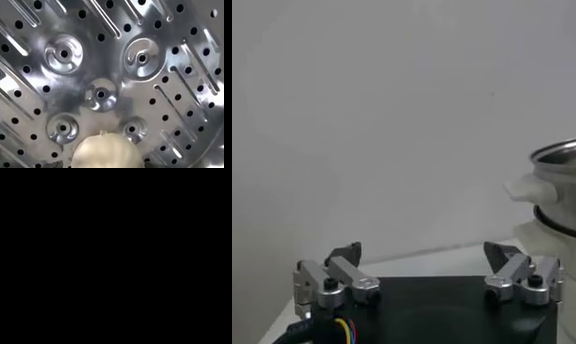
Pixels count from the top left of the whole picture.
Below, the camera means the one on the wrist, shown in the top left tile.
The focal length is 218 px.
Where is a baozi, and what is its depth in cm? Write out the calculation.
Position in the image: (105, 162)
Endpoints: (72, 158), (142, 158)
Apparent size = 142 - 72 = 70 px
True size ≈ 7.6 cm
Depth = focal length · true size / apparent size = 218 · 7.6 / 70 = 23.7 cm
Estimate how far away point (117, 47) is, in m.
0.198
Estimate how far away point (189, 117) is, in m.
0.230
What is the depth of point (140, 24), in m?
0.192
